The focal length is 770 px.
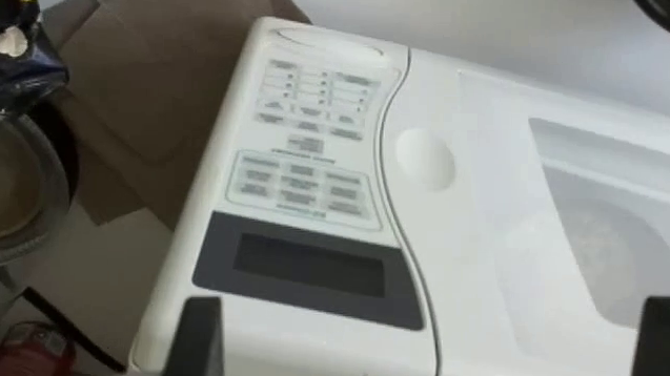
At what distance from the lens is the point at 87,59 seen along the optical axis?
1.736 ft

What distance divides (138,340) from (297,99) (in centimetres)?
18.4

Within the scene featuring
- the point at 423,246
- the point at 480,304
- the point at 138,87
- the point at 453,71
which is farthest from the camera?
the point at 138,87

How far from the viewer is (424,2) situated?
0.507m

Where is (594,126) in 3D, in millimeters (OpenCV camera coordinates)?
(153, -36, 475)

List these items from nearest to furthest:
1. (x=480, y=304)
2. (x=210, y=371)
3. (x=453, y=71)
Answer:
(x=210, y=371) < (x=480, y=304) < (x=453, y=71)

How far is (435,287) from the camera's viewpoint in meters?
0.294

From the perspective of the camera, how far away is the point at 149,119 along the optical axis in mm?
554

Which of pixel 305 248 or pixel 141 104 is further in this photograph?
pixel 141 104

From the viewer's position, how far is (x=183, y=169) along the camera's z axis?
0.574 meters

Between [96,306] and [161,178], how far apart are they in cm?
15.6

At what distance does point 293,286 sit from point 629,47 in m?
0.342

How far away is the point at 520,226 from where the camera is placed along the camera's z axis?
350 mm

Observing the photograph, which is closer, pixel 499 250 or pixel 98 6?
pixel 499 250

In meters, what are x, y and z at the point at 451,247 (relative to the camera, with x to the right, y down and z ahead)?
(0.048, 0.025, 0.320)

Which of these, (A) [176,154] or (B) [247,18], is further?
(A) [176,154]

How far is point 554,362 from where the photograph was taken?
275 mm

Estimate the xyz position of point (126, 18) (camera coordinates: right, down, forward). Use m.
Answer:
(-0.139, -0.113, 0.514)

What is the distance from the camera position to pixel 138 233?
0.612 metres

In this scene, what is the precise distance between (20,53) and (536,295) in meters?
0.306

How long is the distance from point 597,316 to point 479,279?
48 millimetres

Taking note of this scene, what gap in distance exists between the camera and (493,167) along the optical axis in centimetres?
39.0

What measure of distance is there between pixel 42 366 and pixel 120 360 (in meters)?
0.079
